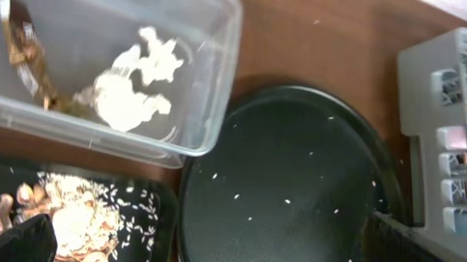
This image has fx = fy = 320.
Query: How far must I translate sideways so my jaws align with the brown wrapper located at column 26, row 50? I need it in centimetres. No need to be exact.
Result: Looks like 19 cm left.
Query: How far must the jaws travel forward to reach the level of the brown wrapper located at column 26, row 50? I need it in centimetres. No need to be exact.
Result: 25 cm from the fingertips.
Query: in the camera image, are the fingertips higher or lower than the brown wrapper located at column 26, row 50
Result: The fingertips are lower in the camera image.
